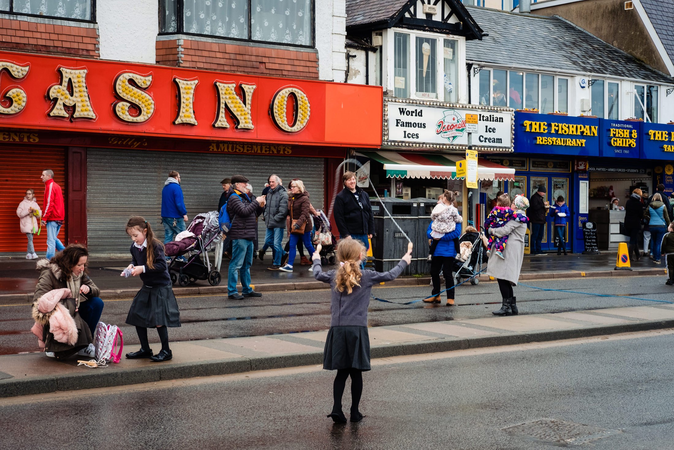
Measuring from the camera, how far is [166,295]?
7.91m

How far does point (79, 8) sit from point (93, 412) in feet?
46.0

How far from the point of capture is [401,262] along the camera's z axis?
6.48 m

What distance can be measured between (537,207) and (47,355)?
19.1 metres

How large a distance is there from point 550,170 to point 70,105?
1622 centimetres

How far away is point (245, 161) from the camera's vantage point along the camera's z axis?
20.7 m

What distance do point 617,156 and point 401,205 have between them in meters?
14.5

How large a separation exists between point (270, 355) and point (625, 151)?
22234 mm

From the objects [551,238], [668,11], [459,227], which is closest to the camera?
[459,227]

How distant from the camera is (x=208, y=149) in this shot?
20.0 meters

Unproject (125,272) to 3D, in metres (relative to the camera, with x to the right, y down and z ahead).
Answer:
(-2.01, 0.45, 7.58)

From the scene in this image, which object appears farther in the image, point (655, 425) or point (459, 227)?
point (459, 227)

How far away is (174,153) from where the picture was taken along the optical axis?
64.3ft

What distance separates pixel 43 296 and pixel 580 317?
296 inches

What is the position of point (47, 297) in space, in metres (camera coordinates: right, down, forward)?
(-2.67, 0.67, 7.33)

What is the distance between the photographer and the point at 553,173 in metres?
27.0

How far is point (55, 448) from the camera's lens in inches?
214

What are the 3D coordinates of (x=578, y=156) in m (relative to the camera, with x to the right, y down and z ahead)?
(8.23, -2.32, 27.11)

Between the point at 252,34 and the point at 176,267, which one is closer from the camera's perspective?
the point at 176,267

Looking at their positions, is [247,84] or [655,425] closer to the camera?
[655,425]

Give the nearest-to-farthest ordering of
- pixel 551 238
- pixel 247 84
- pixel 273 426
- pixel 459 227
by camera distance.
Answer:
pixel 273 426, pixel 459 227, pixel 247 84, pixel 551 238

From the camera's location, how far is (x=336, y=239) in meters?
20.4

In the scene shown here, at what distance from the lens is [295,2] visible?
68.0 ft
